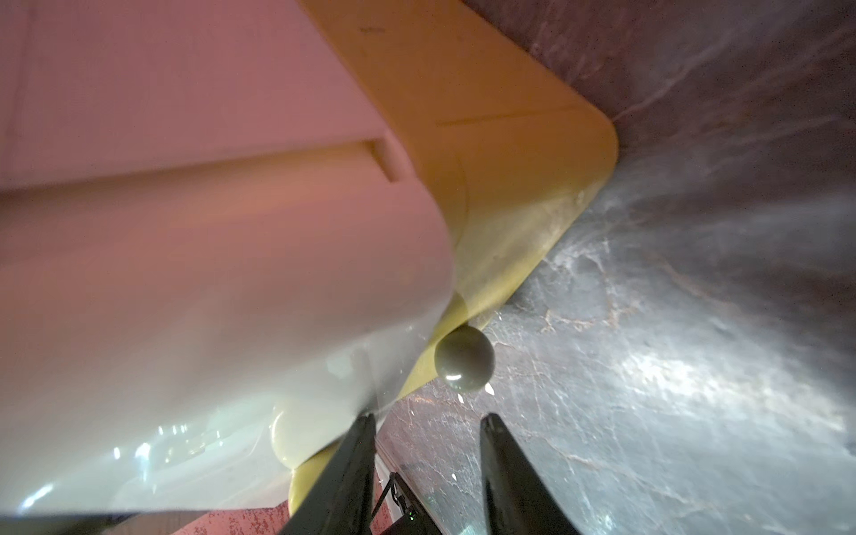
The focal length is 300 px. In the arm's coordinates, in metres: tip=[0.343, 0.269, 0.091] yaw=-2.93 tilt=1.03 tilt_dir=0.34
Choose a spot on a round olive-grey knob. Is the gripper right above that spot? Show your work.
Round olive-grey knob: at (465, 348)
Where the gripper would land: (577, 336)
Error right in the image ≈ -0.025 m
Error up in the image ≈ -0.009 m
Image right, in the arm's axes = (cos(yaw), sin(yaw)) = (cos(-2.93), sin(-2.93)) = (-0.978, -0.210)
Image up, in the arm's axes = (-sin(yaw), cos(yaw)) = (0.210, -0.978)
Move = error right * image right + error up * image up = -0.025 * (-0.978, -0.210) + (-0.009) * (0.210, -0.978) = (0.023, 0.014) m
New position = tip + move = (0.343, 0.269) + (0.023, 0.014) = (0.366, 0.283) m
Distance to move = sqrt(0.023^2 + 0.014^2) = 0.027 m
Lined up (within 0.02 m)? 0.027 >= 0.02, so no
